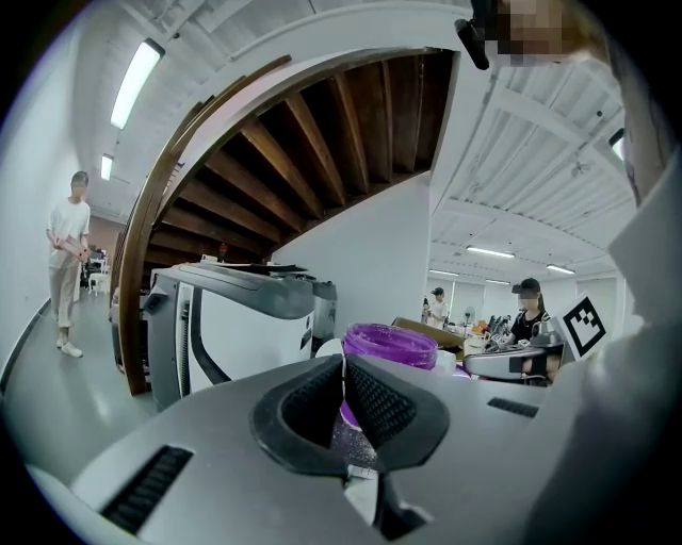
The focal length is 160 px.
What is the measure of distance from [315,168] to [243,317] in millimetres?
1178

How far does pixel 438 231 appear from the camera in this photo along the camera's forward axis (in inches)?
114.58

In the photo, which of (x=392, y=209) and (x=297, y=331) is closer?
(x=297, y=331)

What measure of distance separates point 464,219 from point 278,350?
3.12 m

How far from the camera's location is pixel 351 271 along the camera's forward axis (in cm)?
160.3

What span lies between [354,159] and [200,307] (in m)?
1.38

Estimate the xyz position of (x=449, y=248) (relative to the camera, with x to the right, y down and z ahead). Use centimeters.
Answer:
(254.7, -62.8, 336.2)

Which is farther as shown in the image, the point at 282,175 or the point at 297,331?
the point at 282,175

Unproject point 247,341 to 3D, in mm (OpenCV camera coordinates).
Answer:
(-256, 182, 387)

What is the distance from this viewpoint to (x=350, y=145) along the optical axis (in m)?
0.99

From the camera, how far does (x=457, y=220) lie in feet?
7.70

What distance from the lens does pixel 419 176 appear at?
1.53m

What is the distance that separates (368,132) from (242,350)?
1.50 metres

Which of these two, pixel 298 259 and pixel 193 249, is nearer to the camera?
pixel 193 249

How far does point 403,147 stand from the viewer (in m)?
1.19

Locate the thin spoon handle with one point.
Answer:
[344, 375]

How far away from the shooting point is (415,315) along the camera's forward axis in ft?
4.85

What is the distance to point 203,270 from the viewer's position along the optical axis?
0.43 m
